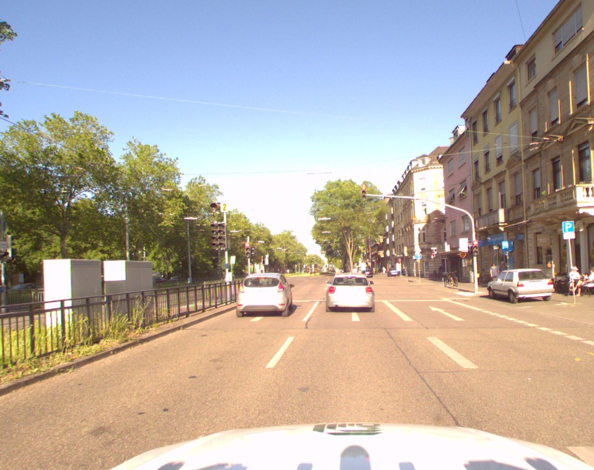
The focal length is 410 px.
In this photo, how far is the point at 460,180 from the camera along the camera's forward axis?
123ft

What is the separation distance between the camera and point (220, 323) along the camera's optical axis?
11972mm

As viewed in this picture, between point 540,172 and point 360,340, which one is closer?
point 360,340

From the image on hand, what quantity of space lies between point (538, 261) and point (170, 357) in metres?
22.7

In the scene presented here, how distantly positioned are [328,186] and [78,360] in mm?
71911

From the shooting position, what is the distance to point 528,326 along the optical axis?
33.8 feet

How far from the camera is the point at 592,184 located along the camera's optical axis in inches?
662

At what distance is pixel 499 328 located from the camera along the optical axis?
9.99 metres

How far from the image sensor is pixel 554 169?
20.8 meters

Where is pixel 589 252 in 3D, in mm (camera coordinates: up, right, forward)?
(-767, 13796, 18060)

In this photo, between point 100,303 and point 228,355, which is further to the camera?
point 100,303

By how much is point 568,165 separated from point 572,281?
5698mm

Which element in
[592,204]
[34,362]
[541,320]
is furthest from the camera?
[592,204]

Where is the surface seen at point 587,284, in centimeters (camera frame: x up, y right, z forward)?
(-209, 1273, 1663)

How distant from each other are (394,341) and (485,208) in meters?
26.2

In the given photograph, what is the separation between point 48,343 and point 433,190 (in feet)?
182

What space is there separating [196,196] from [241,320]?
61774mm

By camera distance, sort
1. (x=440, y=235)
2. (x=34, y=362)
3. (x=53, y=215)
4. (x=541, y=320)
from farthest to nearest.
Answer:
(x=440, y=235), (x=53, y=215), (x=541, y=320), (x=34, y=362)

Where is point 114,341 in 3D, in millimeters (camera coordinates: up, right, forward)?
(-2059, -3502, 8299)

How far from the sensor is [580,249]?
1912 cm

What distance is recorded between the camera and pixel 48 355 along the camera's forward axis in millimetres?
6927

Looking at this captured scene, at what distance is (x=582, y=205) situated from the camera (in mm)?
16719

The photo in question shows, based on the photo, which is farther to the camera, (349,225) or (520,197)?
(349,225)
